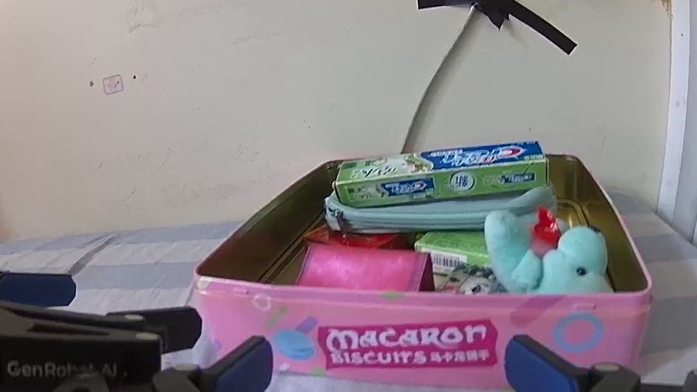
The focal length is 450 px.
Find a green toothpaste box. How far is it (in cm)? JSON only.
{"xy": [496, 169], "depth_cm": 39.0}
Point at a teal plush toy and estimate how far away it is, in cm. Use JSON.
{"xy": [573, 268], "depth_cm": 25.9}
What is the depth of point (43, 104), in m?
0.50
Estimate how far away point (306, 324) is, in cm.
26.8
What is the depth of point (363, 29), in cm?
47.4
